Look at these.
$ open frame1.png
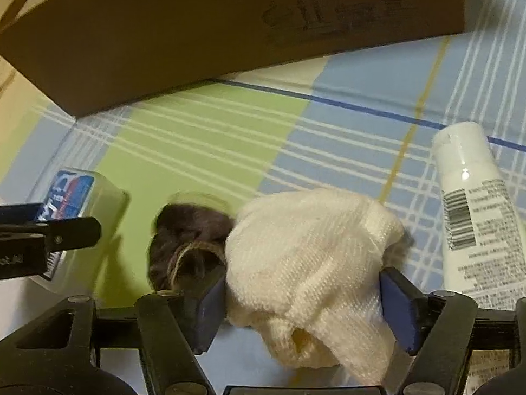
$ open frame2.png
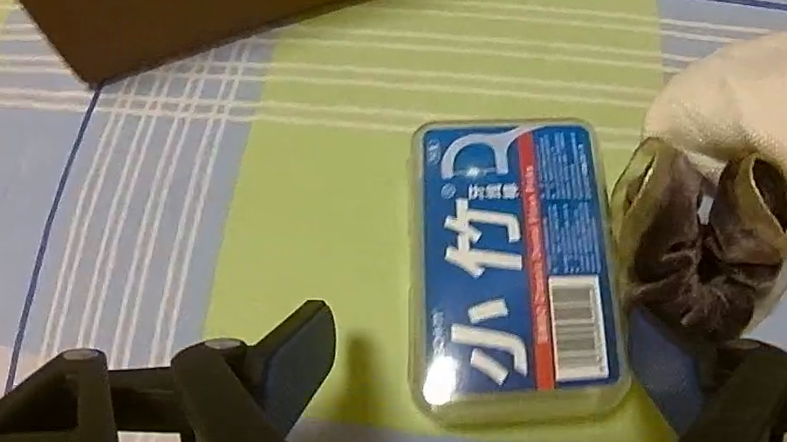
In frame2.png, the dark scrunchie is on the right.
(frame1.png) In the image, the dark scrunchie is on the left.
